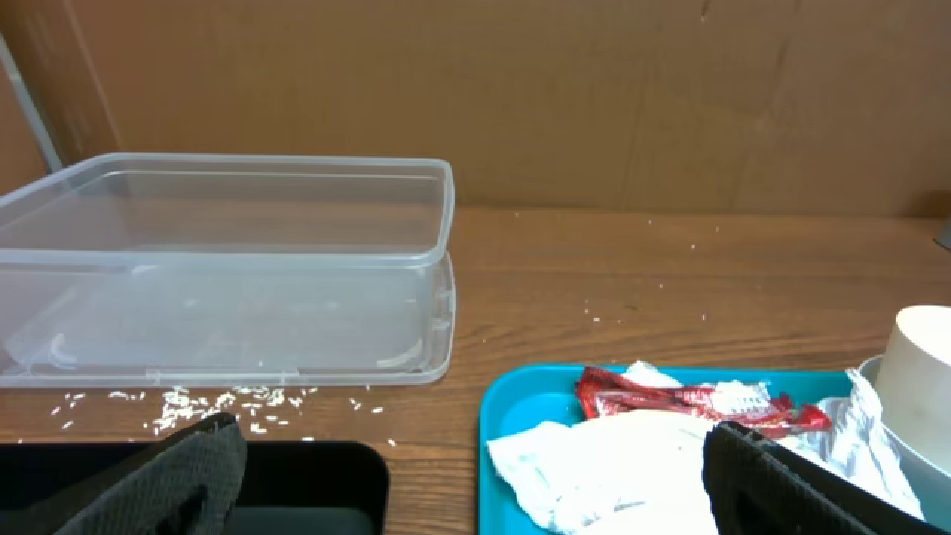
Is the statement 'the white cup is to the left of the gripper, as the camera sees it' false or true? false
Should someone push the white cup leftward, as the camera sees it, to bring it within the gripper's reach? yes
